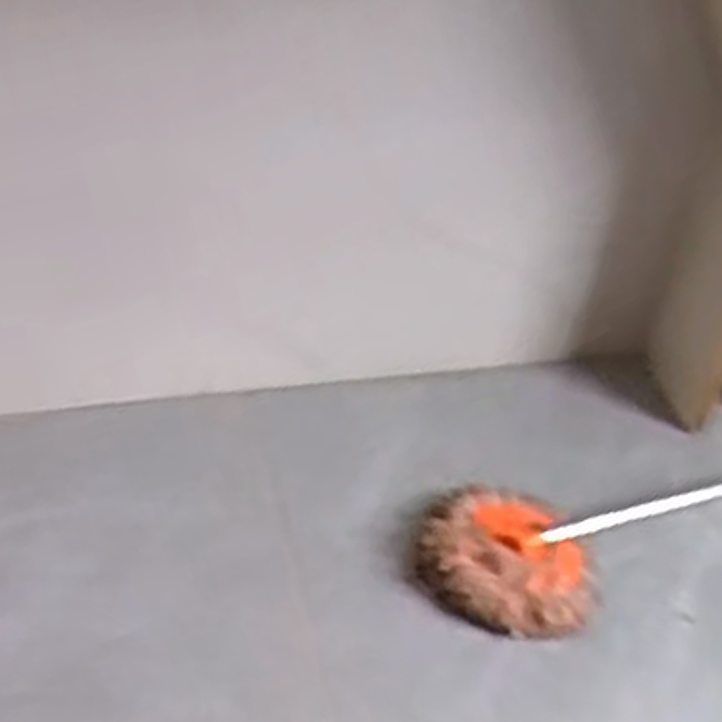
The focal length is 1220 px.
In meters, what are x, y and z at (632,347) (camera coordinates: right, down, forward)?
(0.408, -0.020, 1.897)

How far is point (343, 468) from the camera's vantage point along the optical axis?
1.699m

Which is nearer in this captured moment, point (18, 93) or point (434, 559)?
point (18, 93)

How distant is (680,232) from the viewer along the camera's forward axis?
171.7 cm

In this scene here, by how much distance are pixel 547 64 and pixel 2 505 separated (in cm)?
91.6

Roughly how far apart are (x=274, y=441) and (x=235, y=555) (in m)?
0.207

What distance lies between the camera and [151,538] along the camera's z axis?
1.594 metres

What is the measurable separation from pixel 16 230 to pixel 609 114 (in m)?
0.784

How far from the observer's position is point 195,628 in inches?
59.19

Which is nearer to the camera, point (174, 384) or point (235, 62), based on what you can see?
point (235, 62)

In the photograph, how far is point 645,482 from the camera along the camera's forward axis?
172.8cm

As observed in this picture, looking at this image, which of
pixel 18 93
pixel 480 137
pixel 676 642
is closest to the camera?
pixel 18 93

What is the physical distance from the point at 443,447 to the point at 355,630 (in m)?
0.321

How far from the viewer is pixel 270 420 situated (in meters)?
1.767

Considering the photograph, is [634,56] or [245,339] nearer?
[634,56]

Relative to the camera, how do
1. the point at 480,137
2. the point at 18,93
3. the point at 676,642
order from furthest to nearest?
the point at 480,137
the point at 676,642
the point at 18,93

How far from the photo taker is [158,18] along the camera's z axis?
4.493 ft

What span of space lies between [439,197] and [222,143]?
333 mm

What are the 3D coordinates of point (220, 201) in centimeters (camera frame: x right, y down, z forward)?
(-19.1, -21.7, 164.7)

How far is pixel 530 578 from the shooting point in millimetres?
1536

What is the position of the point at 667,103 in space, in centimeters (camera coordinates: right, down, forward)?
(38.5, -32.7, 159.4)

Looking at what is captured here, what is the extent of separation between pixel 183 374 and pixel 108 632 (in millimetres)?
448

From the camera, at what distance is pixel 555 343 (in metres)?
1.902
